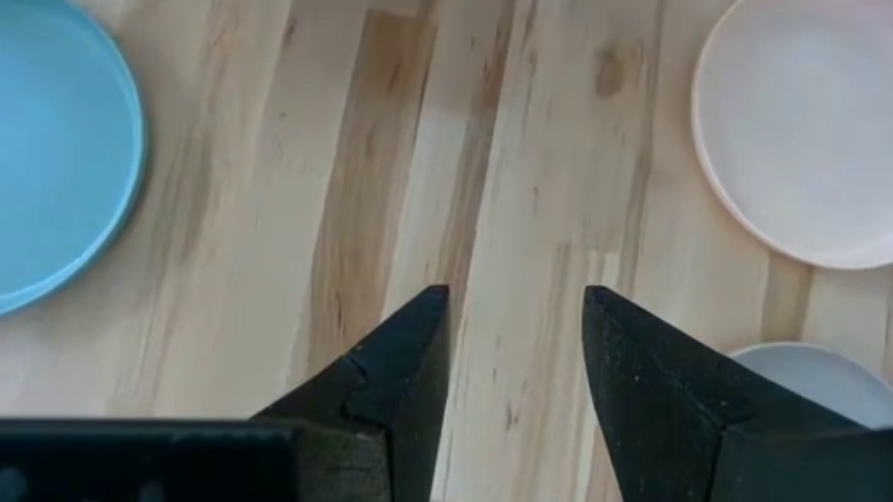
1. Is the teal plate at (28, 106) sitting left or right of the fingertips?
Left
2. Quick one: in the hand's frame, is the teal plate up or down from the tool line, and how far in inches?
Up 0.3 in
